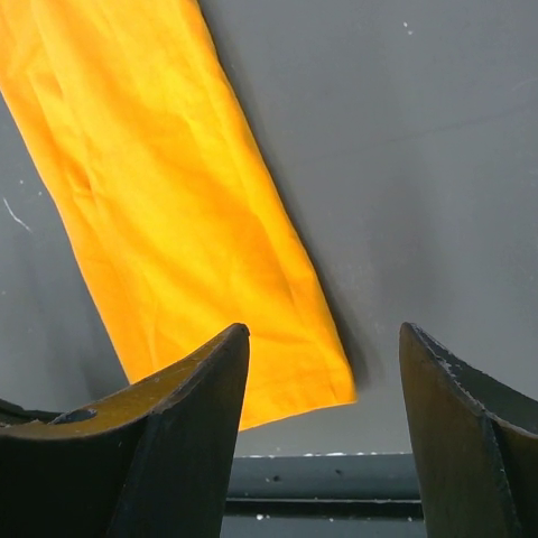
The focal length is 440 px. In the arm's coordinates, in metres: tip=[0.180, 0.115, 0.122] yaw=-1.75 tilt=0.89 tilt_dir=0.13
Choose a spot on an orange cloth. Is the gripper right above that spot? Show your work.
Orange cloth: pixel (121, 100)
Where the gripper would land: (392, 301)
Error right in the picture ≈ -0.182 m
Error up in the picture ≈ 0.129 m
Picture right, in the arm's axes = (cos(yaw), sin(yaw)) = (cos(-1.75), sin(-1.75)) = (-0.178, -0.984)
Picture up, in the arm's axes = (-sin(yaw), cos(yaw)) = (0.984, -0.178)
Move = error right × picture right + error up × picture up = -0.182 × (-0.178, -0.984) + 0.129 × (0.984, -0.178) = (0.159, 0.156) m
Target = tip + move = (0.180, 0.115) + (0.159, 0.156) = (0.339, 0.271) m
Distance to move = √(0.159² + 0.156²) = 0.223 m
Lined up (within 0.02 m)? 0.223 ≥ 0.02, so no
